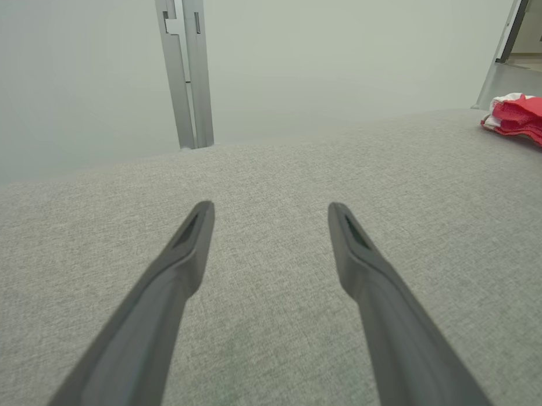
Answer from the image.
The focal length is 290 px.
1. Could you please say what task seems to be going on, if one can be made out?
Unclear; the gripper is open and empty
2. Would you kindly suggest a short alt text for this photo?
Open gripper above a grey surface
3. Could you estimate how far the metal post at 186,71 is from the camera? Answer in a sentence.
The depth of the metal post at 186,71 is 0.55 m.
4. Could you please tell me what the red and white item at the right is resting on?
It is resting on a grey, fabric-like surface.
